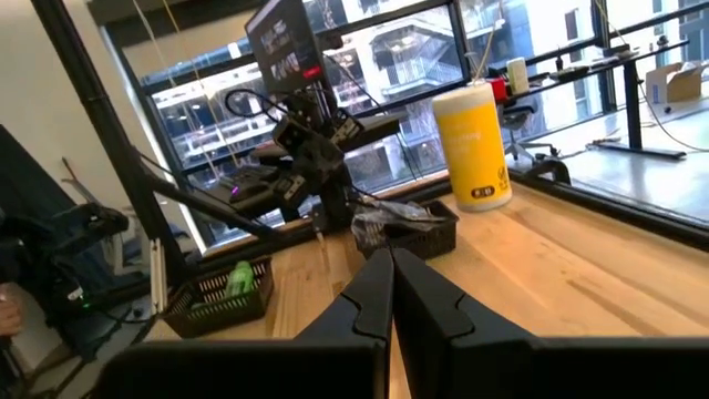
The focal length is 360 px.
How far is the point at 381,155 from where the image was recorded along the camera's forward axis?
12.035 feet

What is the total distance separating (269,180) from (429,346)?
115.5 centimetres

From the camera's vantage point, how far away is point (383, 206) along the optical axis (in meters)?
0.560

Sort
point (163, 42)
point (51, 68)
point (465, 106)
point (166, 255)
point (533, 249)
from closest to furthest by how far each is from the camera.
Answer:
point (533, 249) < point (465, 106) < point (166, 255) < point (51, 68) < point (163, 42)

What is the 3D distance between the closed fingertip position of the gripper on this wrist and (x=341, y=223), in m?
0.662

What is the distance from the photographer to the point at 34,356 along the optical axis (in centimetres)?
253.2

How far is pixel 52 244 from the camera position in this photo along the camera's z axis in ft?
2.474

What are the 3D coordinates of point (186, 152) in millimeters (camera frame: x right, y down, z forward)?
(-1817, -490, 3704)

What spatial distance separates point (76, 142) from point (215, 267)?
330.7 centimetres

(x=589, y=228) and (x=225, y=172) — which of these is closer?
(x=589, y=228)

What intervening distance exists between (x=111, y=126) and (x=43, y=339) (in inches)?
118.08

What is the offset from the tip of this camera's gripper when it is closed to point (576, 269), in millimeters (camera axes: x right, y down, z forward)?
(242, 64, 310)

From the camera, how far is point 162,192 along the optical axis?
2.315 feet

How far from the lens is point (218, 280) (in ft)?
1.987

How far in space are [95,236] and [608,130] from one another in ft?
13.194

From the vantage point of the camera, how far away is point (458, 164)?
0.643 meters

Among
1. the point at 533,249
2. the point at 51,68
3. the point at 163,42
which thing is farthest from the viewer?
the point at 163,42

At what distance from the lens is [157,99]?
3.549 m

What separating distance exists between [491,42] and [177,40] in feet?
9.988

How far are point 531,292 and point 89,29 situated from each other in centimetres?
410.0

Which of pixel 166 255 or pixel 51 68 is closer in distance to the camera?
pixel 166 255

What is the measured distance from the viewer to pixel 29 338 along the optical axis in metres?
2.550

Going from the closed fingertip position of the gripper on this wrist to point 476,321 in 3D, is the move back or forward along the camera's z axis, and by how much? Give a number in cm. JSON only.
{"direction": "back", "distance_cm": 4.7}

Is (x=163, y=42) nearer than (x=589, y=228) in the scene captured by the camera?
No

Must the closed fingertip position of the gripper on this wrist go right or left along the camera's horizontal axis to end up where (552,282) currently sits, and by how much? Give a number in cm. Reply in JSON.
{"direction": "right", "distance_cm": 21.0}

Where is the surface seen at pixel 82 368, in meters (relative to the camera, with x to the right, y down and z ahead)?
(-1.815, 1.096, 2.305)

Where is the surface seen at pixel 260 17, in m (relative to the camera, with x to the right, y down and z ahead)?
(-0.389, -0.701, 1.371)
